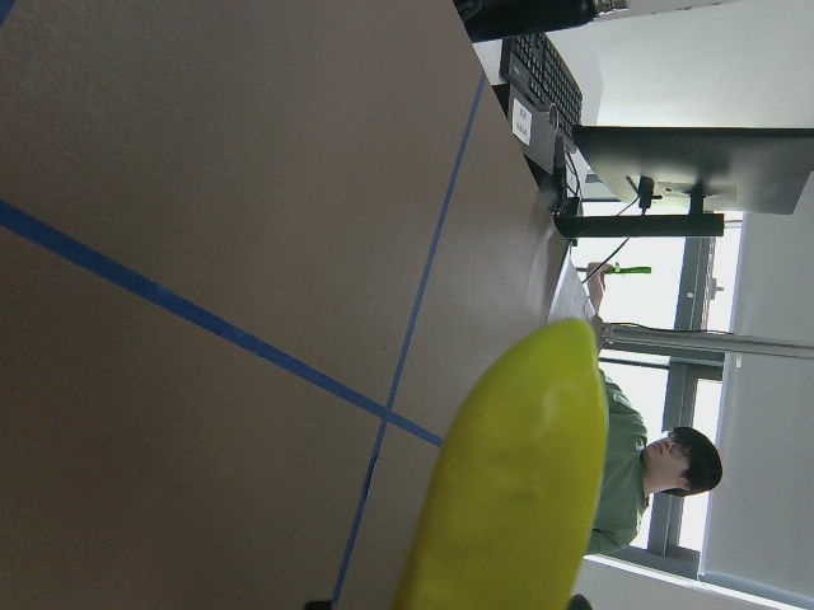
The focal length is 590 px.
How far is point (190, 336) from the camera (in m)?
0.343
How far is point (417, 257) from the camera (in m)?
0.566
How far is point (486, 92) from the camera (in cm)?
66.9
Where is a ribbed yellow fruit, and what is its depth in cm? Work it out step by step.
Pixel: (510, 507)
Edge pixels: (441, 451), (597, 498)
Size in the image = √((597 - 441)² + (498 - 451)²) = 163 px
Physical size ≈ 3.6 cm
Distance = focal length × physical size / size in the image = 590 × 3.6 / 163 = 13.0 cm
